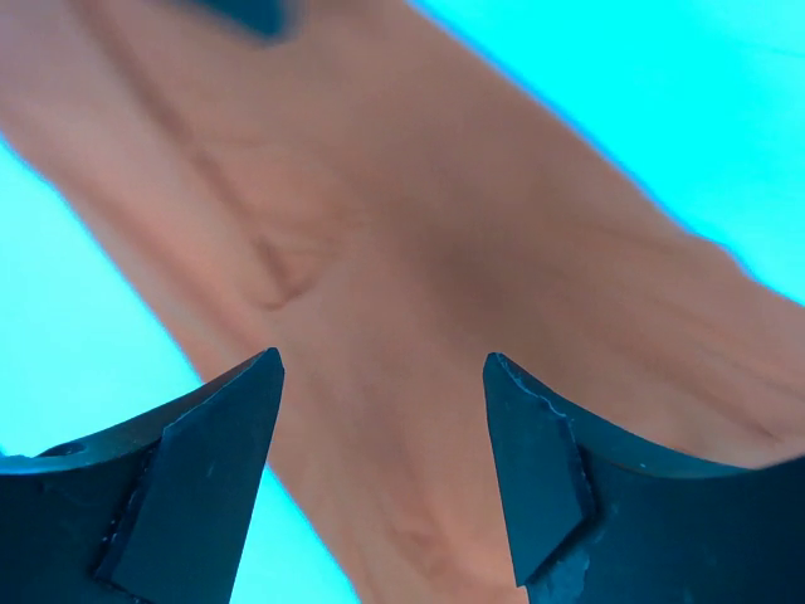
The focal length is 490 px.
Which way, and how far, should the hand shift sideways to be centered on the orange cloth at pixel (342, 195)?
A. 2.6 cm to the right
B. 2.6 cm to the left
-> B. 2.6 cm to the left
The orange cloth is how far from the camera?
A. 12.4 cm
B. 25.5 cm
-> B. 25.5 cm
